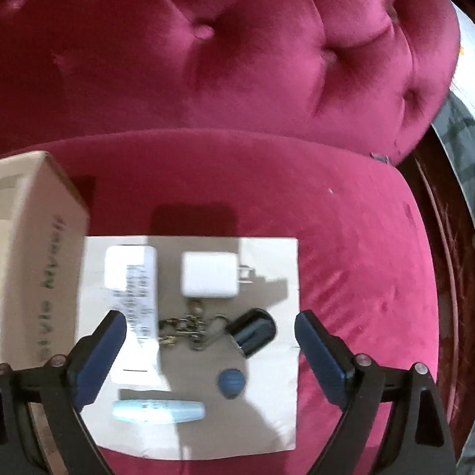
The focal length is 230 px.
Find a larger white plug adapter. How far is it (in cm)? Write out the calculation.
Position in the image: (209, 274)
Edge pixels: (181, 275), (239, 275)
Span in pixels = 239 - 181 = 58 px
Actual span ≈ 5.1 cm
Depth = focal length · actual span / span in pixels = 230 · 5.1 / 58 = 20.2 cm
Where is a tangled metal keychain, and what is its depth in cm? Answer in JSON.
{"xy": [185, 327], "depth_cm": 20.5}
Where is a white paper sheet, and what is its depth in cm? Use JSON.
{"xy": [275, 407], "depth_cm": 18.7}
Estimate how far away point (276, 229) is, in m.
0.248
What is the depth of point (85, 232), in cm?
22.5
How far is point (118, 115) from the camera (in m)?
0.277
